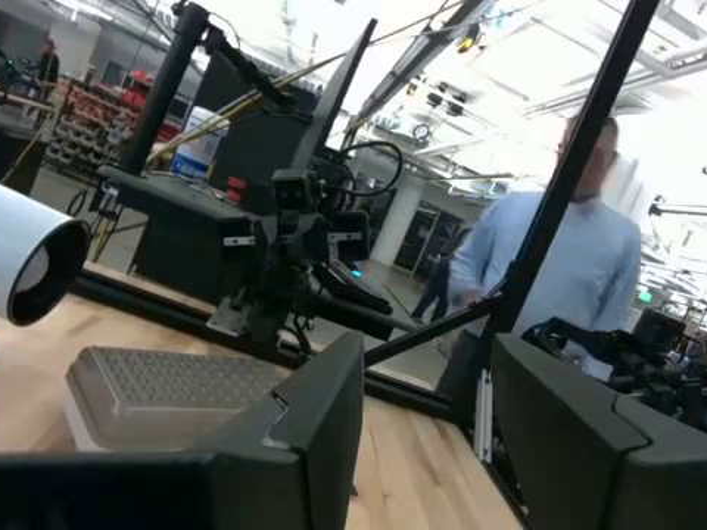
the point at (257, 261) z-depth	69.7 cm
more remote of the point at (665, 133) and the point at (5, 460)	the point at (665, 133)
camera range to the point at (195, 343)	70.1 cm
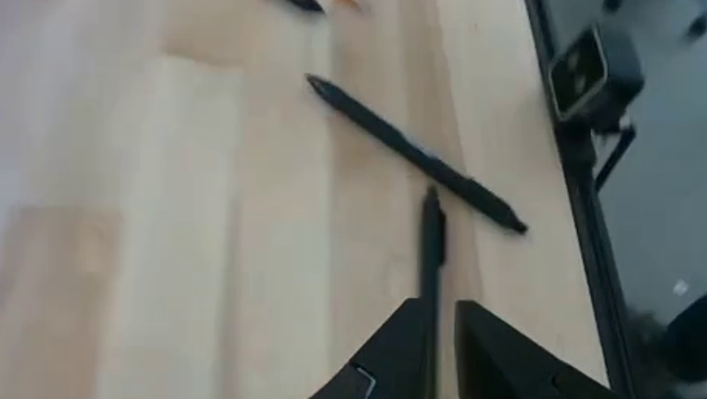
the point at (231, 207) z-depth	24.1 cm
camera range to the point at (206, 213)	23.7 cm
